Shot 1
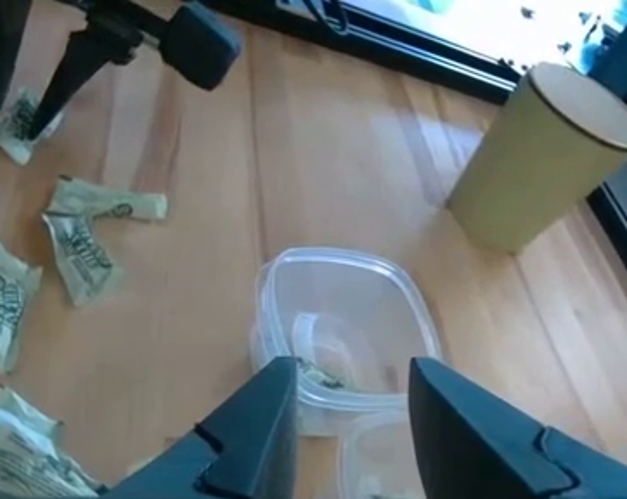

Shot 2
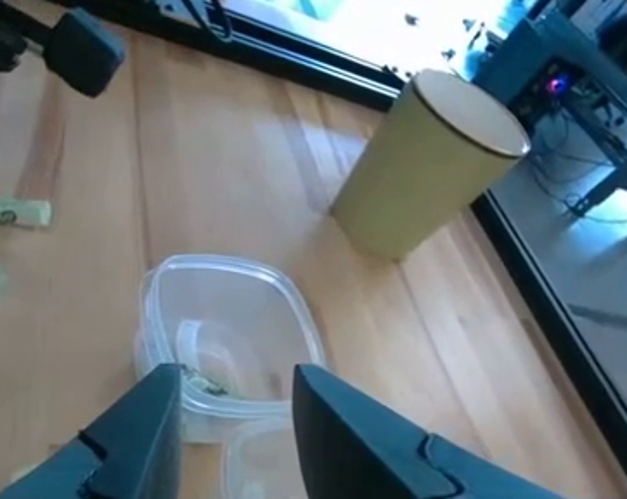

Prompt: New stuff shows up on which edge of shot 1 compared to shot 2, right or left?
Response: Left.

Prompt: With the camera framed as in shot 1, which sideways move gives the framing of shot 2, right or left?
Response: Right.

